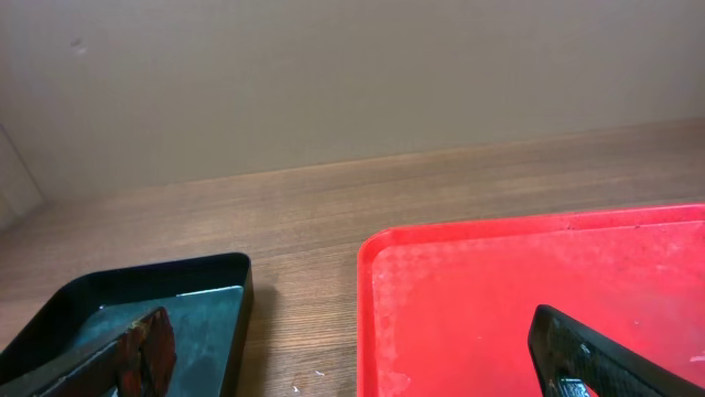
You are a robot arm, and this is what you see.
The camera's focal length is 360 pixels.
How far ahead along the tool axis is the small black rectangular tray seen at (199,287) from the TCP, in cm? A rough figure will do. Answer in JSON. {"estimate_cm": 22}
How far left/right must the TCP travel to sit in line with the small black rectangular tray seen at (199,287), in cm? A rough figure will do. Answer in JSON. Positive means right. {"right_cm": -16}
